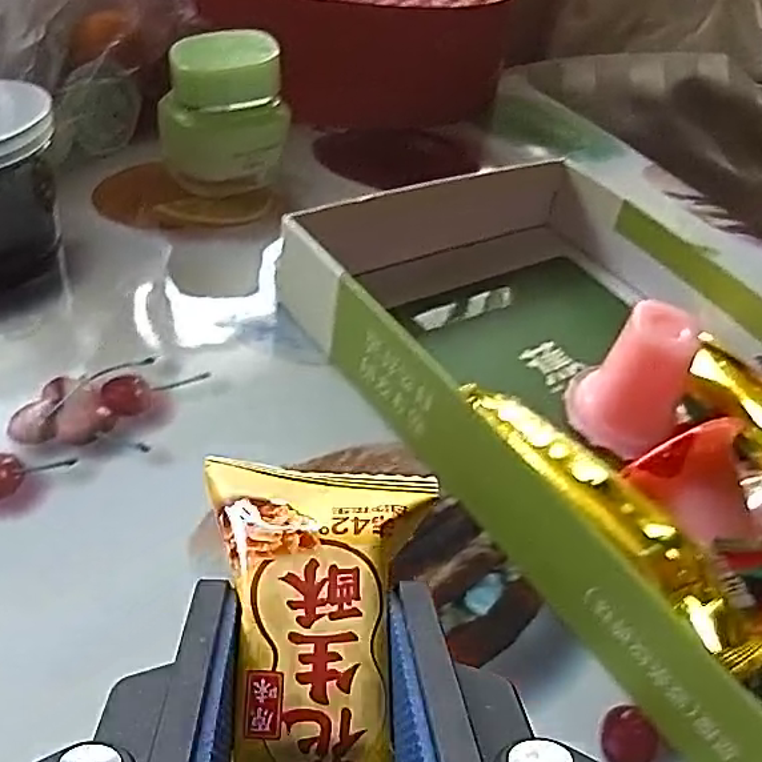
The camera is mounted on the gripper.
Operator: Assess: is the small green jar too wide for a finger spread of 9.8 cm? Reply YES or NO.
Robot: NO
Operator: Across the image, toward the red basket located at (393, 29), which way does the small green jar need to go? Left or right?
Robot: Right
